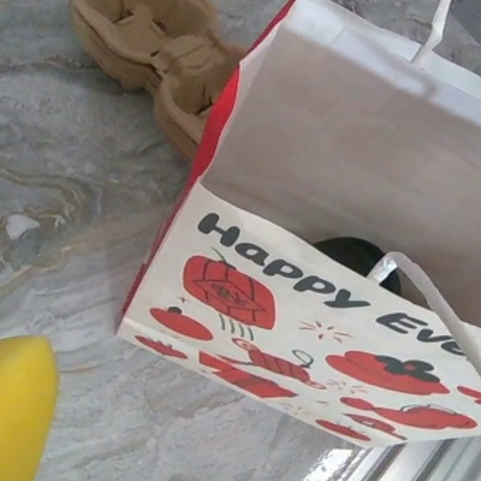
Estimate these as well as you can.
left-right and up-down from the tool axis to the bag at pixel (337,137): 0.023 m to the right, then 0.054 m down
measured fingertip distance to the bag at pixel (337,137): 0.230 m
